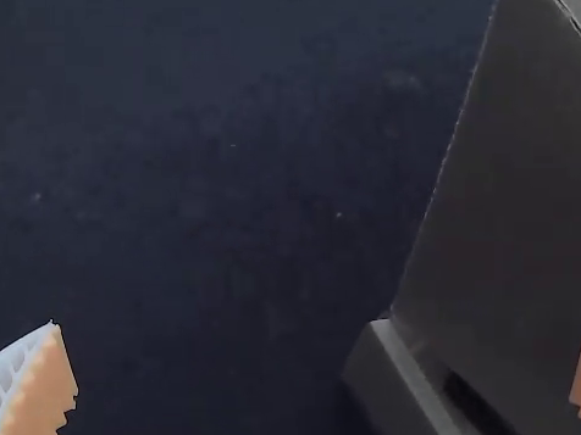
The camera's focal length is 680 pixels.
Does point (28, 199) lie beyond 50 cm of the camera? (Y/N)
N

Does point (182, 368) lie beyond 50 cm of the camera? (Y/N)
N

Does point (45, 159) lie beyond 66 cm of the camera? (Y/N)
N

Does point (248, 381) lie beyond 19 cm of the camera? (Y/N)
Y

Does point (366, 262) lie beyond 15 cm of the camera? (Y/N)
Y

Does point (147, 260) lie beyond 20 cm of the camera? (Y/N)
Y

